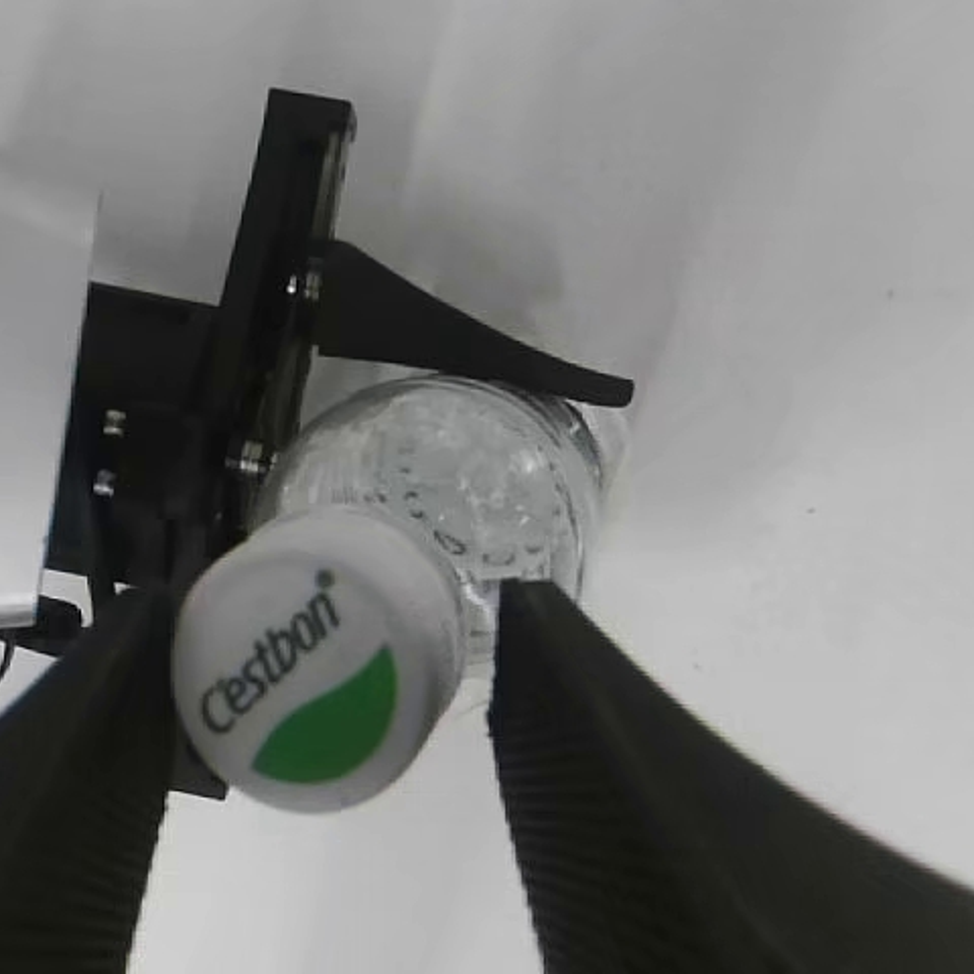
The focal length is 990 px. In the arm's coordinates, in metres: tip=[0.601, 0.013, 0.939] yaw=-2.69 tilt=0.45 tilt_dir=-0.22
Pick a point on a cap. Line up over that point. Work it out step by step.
Cap: at (311, 682)
Going straight down, the gripper lands at: (336, 659)
Gap right in the picture ~ 0.003 m
Gap up in the picture ~ 0.003 m
Picture right, in the arm's axes = (cos(yaw), sin(yaw)) = (cos(-2.69), sin(-2.69)) = (-0.900, -0.436)
Picture up, in the arm's axes = (-sin(yaw), cos(yaw)) = (0.436, -0.900)
Move = gap right * picture right + gap up * picture up = 0.003 * (-0.900, -0.436) + 0.003 * (0.436, -0.900) = (-0.001, -0.004) m
Target = tip + move = (0.601, 0.013) + (-0.001, -0.004) = (0.600, 0.009) m
Distance to move = sqrt((-0.001)**2 + (-0.004)**2) = 0.004 m
Lined up already (within 0.02 m)? 0.004 < 0.02, so yes
